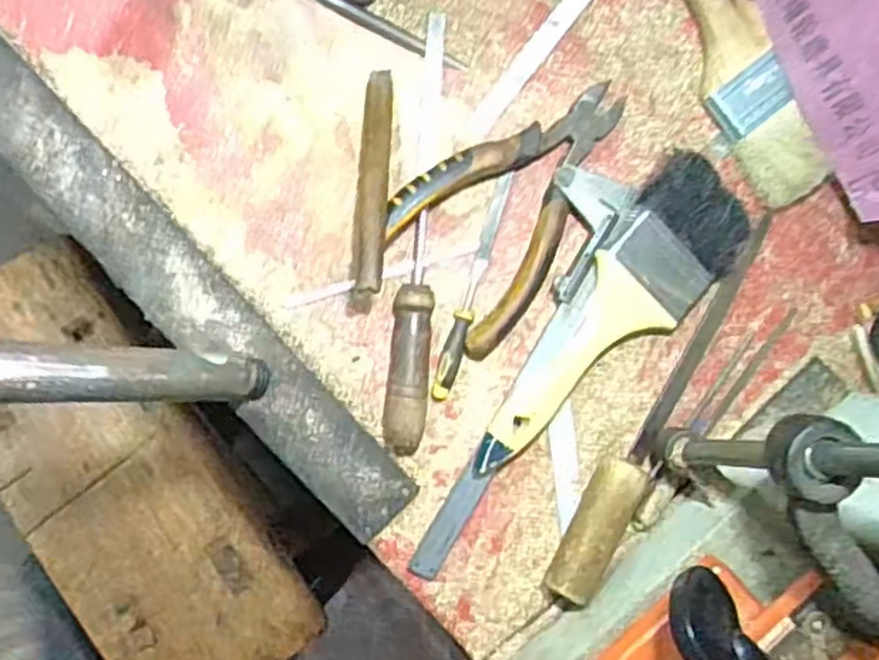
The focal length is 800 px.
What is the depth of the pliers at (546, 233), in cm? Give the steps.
Edge pixels: (387, 242), (609, 82)
Real size parallel to the image plane: about 14.0 cm
Size in pixels = sqrt((609 - 387)^2 + (242 - 82)^2) = 274 px
Distance = focal length * real size / size in pixels = 800 * 14.0 / 274 = 40.9 cm
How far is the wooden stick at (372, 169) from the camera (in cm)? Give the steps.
Edge pixels: (379, 70), (365, 294)
Real size parallel to the image plane: about 11.1 cm
Size in pixels = sqrt((379 - 365)^2 + (294 - 70)^2) = 224 px
Distance = focal length * real size / size in pixels = 800 * 11.1 / 224 = 39.6 cm
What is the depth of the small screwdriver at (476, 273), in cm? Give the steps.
Edge pixels: (511, 174), (436, 400)
Real size parallel to the image plane: about 12.3 cm
Size in pixels = sqrt((511 - 436)^2 + (400 - 174)^2) = 238 px
Distance = focal length * real size / size in pixels = 800 * 12.3 / 238 = 41.3 cm
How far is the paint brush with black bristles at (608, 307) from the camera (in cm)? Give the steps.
Edge pixels: (475, 454), (748, 235)
Real size parallel to the image plane: about 18.0 cm
Size in pixels = sqrt((748 - 475)^2 + (454 - 235)^2) = 350 px
Distance = focal length * real size / size in pixels = 800 * 18.0 / 350 = 41.1 cm
